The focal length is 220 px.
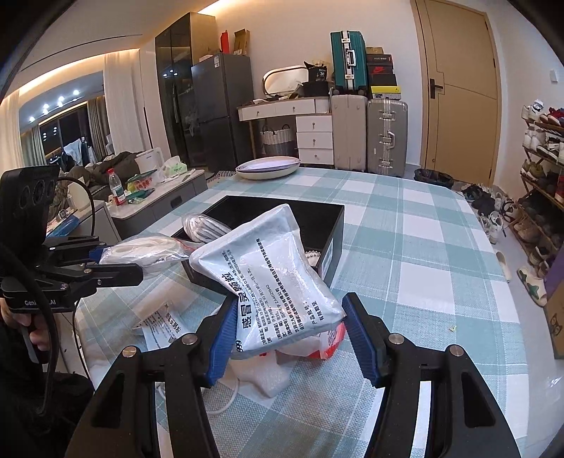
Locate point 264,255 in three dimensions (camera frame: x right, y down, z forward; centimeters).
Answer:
(-1.5, 0.7, 12.0)

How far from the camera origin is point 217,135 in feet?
6.946

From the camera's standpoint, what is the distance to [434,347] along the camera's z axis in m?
0.161

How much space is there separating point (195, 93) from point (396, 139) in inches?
87.08

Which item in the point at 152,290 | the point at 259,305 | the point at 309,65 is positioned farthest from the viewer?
the point at 309,65

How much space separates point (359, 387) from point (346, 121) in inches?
74.38

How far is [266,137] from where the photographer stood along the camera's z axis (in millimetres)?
1967

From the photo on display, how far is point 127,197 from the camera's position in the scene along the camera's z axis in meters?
0.935

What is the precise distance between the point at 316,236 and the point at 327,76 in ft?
6.484

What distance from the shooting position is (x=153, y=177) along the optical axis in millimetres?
1051

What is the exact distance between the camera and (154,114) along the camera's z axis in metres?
2.301

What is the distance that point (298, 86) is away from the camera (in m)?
1.583

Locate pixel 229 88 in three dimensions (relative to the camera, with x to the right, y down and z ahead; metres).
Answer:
(-0.672, -1.652, 1.786)

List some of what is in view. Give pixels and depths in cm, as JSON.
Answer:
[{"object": "white medicine pouch", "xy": [271, 278], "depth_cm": 11.5}]

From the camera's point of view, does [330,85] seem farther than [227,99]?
No

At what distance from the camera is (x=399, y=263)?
0.878ft

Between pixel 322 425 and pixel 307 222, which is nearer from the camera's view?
pixel 322 425

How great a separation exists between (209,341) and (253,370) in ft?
0.305
